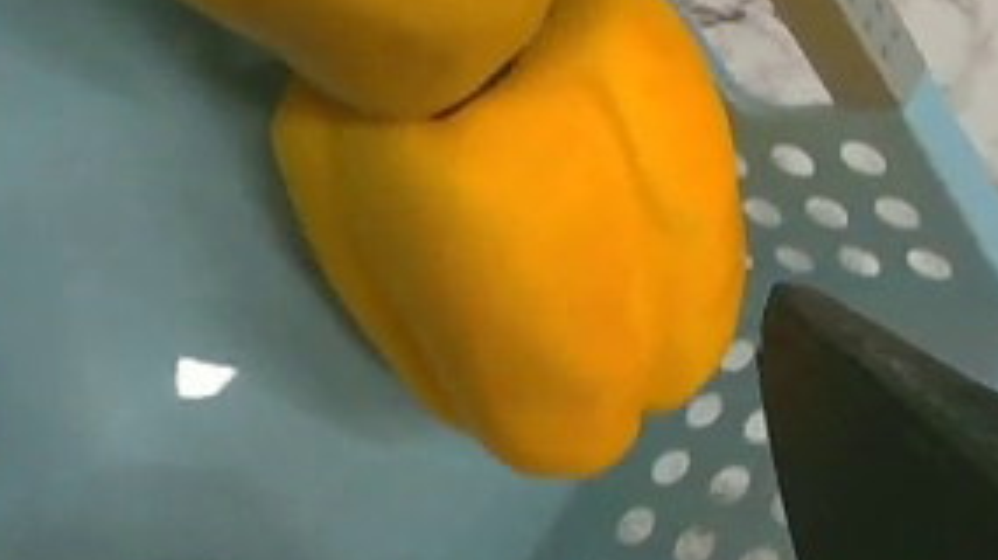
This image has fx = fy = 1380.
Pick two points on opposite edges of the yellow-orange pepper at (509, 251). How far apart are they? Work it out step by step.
Real span ≈ 7.1 cm
Endpoints: (357, 321), (732, 149)
Span in the image = √((732 − 357)² + (321 − 149)²) = 413 px
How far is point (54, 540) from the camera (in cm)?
23.3
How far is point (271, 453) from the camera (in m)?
0.257
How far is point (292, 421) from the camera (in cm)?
25.9
